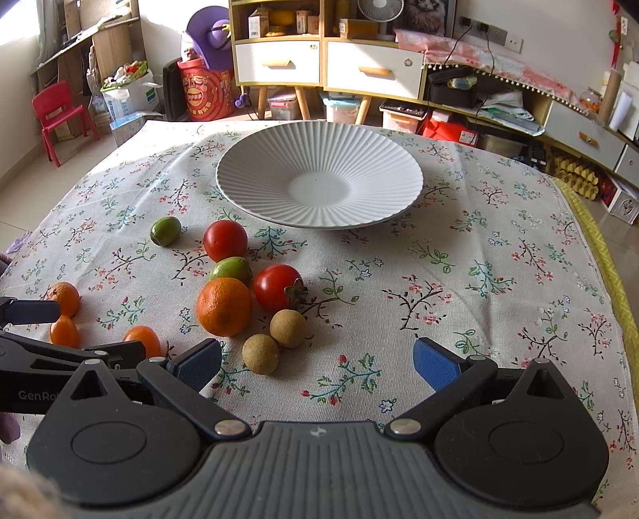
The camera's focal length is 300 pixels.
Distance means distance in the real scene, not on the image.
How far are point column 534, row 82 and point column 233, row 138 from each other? Approximately 110.8 centimeters.
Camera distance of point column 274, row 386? Approximately 18.2 centimeters.
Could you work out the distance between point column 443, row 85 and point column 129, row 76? Approximately 146.0 centimeters.
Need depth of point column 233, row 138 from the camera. Approximately 40.4 centimeters.
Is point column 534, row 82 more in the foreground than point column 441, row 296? No.
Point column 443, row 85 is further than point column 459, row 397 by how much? Approximately 79.3 centimeters.
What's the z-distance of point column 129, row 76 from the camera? Approximately 103.8 centimeters.
